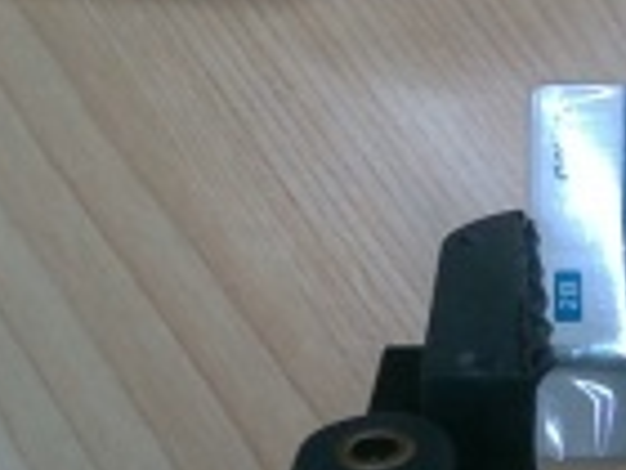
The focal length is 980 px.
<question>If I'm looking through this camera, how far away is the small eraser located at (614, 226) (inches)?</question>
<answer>approx. 3.4 in</answer>
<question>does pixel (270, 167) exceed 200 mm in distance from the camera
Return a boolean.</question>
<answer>false</answer>
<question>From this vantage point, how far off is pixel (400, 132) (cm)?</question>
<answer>approx. 16.7 cm</answer>
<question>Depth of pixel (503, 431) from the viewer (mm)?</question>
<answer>approx. 73 mm</answer>
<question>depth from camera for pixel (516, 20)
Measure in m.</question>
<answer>approx. 0.171 m</answer>
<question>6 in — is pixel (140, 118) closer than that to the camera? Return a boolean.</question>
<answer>false</answer>
